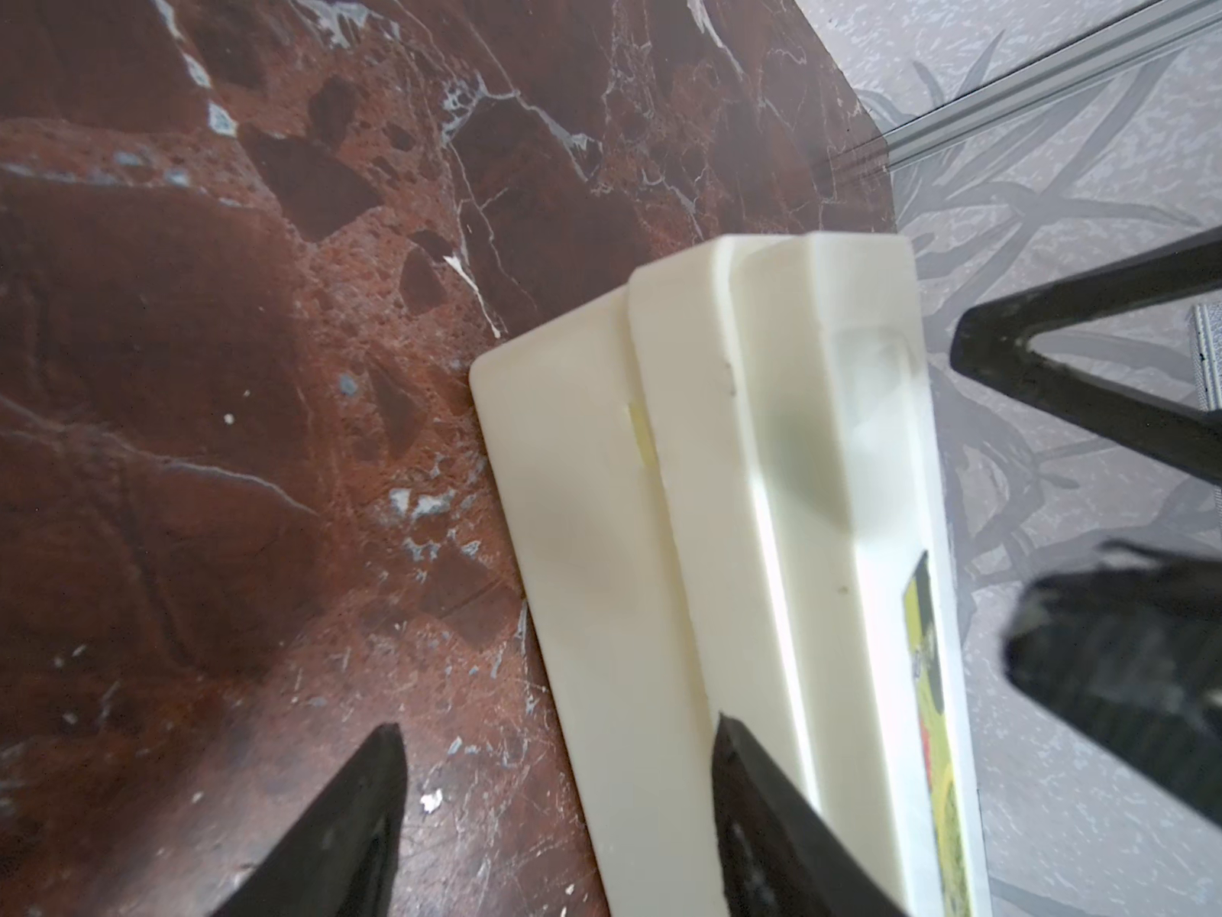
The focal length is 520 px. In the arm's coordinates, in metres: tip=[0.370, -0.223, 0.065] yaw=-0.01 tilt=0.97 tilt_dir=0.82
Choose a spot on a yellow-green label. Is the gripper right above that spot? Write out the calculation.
Yellow-green label: at (919, 590)
Where the gripper would land: (413, 696)
Error right in the image ≈ 0.070 m
Error up in the image ≈ 0.026 m
Image right, in the arm's axes = (cos(yaw), sin(yaw)) = (cos(-0.01), sin(-0.01)) = (1.000, -0.010)
Image up, in the arm's axes = (-sin(yaw), cos(yaw)) = (0.010, 1.000)
Move = error right × image right + error up × image up = 0.070 × (1.000, -0.010) + 0.026 × (0.010, 1.000) = (0.070, 0.025) m
Target = tip + move = (0.370, -0.223) + (0.070, 0.025) = (0.440, -0.198) m
Length of the move = √(0.070² + 0.025²) = 0.074 m
Lined up (within 0.02 m)? 0.074 ≥ 0.02, so no
